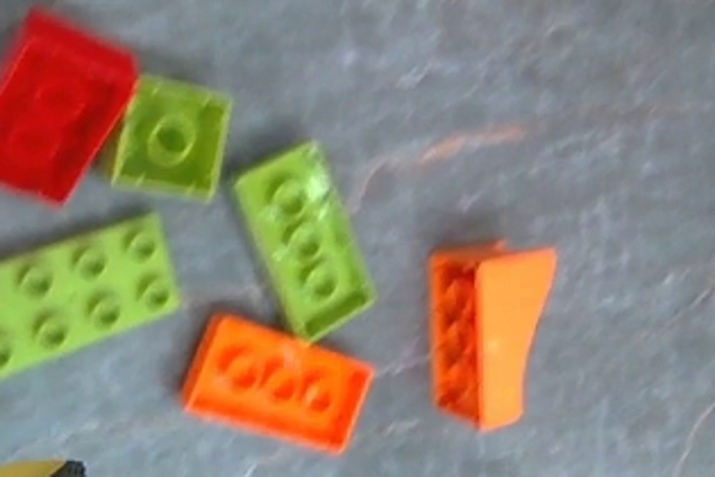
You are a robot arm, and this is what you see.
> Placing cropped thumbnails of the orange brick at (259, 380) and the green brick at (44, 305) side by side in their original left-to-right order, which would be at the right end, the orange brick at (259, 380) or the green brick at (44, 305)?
the orange brick
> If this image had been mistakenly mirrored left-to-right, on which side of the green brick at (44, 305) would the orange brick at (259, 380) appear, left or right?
left
